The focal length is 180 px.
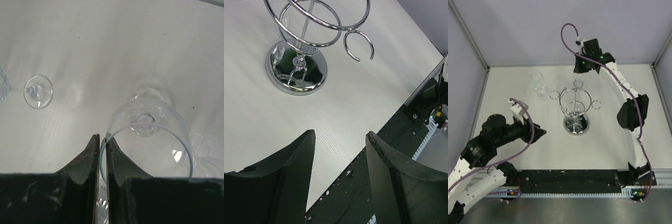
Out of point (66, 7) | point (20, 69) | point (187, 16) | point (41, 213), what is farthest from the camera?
point (20, 69)

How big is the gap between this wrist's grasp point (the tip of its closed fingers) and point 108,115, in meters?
0.195

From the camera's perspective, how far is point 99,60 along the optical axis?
0.344 m

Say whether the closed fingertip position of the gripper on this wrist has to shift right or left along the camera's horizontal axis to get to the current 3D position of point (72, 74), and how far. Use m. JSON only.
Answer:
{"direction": "left", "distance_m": 0.071}

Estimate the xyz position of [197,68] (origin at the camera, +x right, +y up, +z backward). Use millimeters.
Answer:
(142, 73, -304)

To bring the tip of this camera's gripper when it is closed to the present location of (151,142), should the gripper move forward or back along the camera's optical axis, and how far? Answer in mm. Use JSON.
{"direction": "forward", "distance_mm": 177}

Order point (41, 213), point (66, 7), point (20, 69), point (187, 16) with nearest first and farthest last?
point (41, 213)
point (187, 16)
point (66, 7)
point (20, 69)

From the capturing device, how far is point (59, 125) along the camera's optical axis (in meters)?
0.368

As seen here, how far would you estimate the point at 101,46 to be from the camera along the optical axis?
1.124ft

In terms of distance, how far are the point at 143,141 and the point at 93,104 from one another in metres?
0.116

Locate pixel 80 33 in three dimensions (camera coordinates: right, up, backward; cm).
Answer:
(-6.1, 15.1, -35.2)

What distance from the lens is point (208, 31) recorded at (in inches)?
11.77

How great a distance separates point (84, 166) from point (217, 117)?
11.23 inches

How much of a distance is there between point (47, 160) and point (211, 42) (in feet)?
1.229

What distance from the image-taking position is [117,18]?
334mm

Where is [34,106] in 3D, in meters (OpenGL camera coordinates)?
(-0.162, 0.012, -0.380)

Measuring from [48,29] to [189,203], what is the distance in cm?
41.0

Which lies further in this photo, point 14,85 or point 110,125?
point 14,85

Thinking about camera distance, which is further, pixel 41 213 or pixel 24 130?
pixel 24 130

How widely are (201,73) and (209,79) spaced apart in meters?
0.015

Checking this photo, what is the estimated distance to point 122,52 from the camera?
1.095ft

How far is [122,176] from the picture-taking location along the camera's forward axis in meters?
0.070

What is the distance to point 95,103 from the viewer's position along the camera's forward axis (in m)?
0.349

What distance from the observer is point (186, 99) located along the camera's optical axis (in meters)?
0.310

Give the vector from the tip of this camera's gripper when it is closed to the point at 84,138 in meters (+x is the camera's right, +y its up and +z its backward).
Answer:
(-0.047, -0.030, -0.207)

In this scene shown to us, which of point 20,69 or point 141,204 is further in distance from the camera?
point 20,69

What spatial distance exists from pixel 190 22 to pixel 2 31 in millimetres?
382
